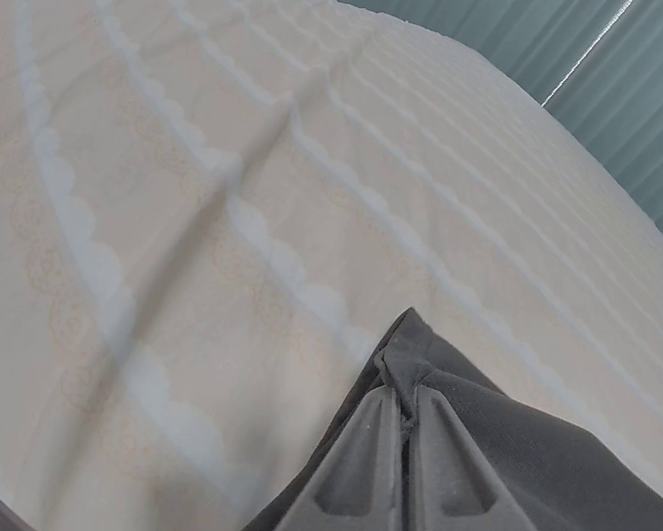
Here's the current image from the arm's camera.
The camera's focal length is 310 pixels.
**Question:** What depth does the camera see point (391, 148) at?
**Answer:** 0.253 metres.

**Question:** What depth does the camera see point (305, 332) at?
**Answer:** 0.139 metres.

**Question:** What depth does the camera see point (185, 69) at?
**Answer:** 0.212 metres.

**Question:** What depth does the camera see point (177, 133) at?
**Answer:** 0.173 metres.

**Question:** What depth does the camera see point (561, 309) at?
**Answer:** 0.218 metres.

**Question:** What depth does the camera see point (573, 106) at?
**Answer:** 0.999 metres.

